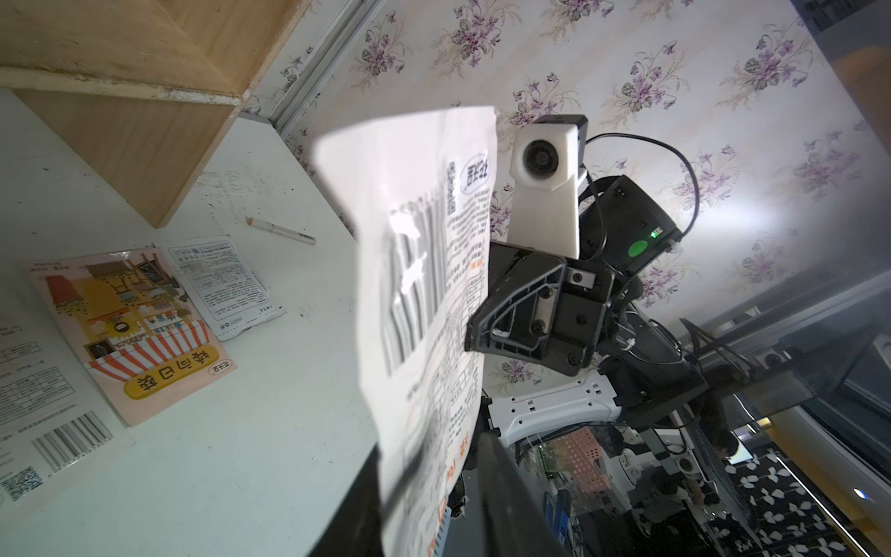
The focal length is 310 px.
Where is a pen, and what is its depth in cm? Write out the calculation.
Location: (255, 223)
Opposite edges: (247, 220), (315, 241)
Apparent size = sqrt((315 - 247)^2 + (241 - 220)^2) = 71 px
True size ≈ 12.5 cm
Depth = focal length * true size / apparent size = 310 * 12.5 / 71 = 54.6 cm
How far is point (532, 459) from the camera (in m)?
0.830
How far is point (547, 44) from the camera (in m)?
0.670
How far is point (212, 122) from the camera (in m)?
0.339
